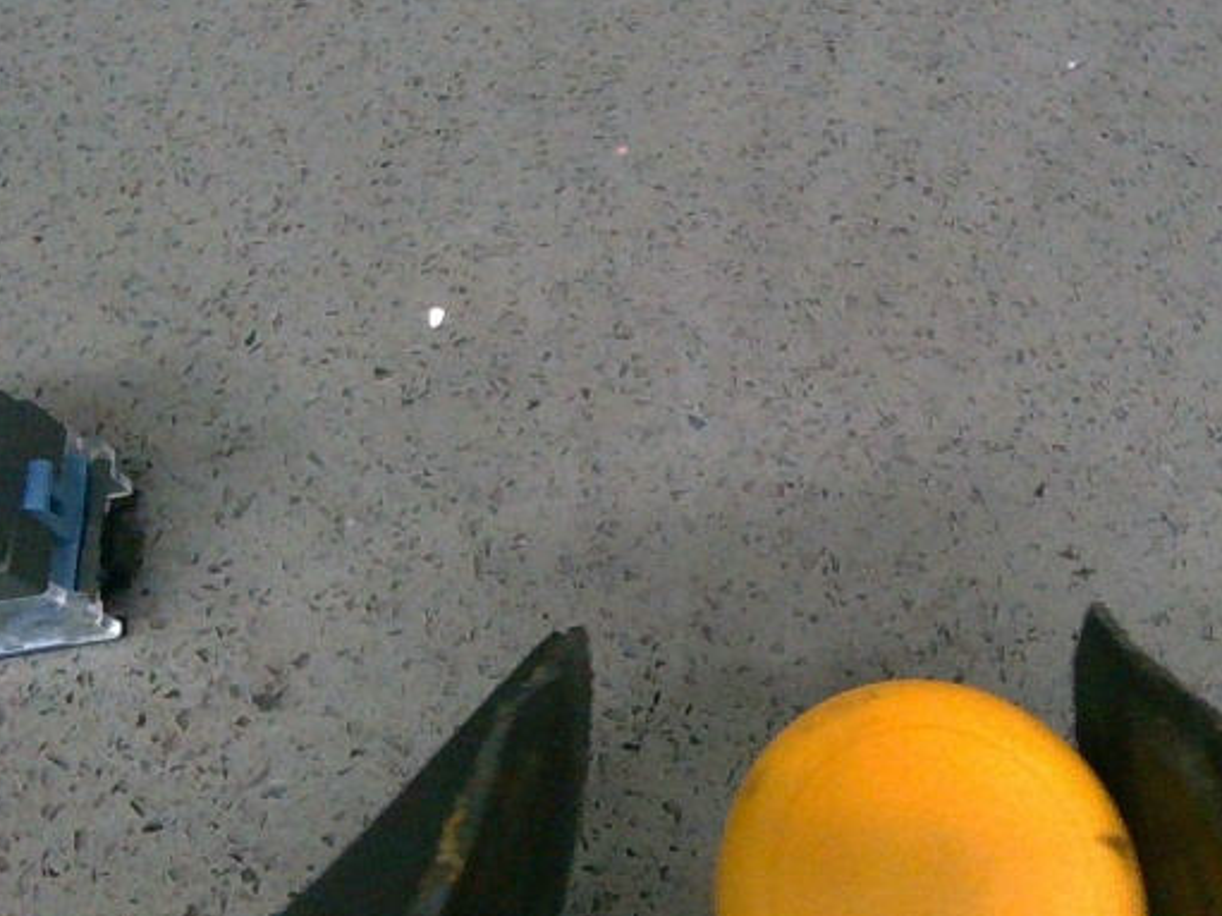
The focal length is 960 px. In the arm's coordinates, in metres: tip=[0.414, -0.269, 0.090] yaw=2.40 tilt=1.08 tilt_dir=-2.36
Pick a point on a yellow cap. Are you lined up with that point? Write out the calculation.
Yellow cap: at (931, 843)
Where the gripper would land if lowered straight down: (739, 785)
Offset right in the picture ≈ 0.005 m
Offset up in the picture ≈ -0.022 m
Picture right, in the arm's axes = (cos(yaw), sin(yaw)) = (cos(2.40), sin(2.40)) = (-0.737, 0.675)
Picture up, in the arm's axes = (-sin(yaw), cos(yaw)) = (-0.675, -0.737)
Move = offset right × picture right + offset up × picture up = 0.005 × (-0.737, 0.675) + (-0.022) × (-0.675, -0.737) = (0.011, 0.020) m
New position = tip + move = (0.414, -0.269) + (0.011, 0.020) = (0.425, -0.249) m
Distance to move = √(0.011² + 0.020²) = 0.023 m
Lined up (within 0.02 m)? 0.023 ≥ 0.02, so no
